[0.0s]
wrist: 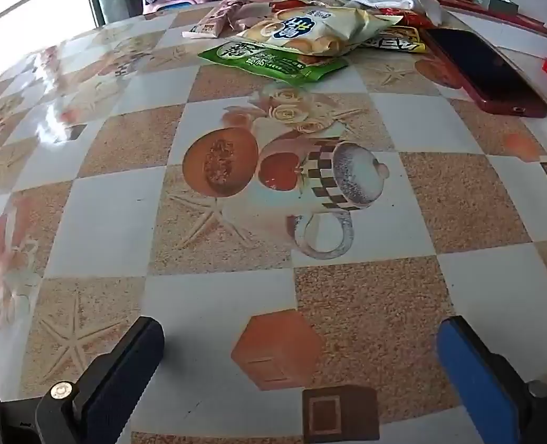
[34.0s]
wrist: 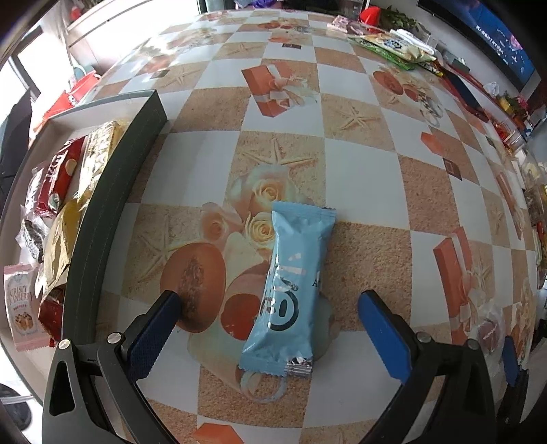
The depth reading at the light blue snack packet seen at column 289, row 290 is 10 centimeters.
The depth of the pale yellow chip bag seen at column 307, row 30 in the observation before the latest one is 23 centimeters.
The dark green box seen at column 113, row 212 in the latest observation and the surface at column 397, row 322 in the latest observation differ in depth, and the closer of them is the surface at column 397, row 322 in the latest observation.
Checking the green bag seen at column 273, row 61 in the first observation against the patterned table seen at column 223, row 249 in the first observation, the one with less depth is the patterned table.
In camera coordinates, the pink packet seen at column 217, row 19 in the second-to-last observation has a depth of 29 centimeters.
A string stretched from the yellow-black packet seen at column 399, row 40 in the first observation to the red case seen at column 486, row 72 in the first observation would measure 8 centimeters.
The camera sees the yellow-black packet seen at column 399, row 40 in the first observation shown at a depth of 24 centimeters.
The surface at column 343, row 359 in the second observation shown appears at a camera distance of 10 centimeters.
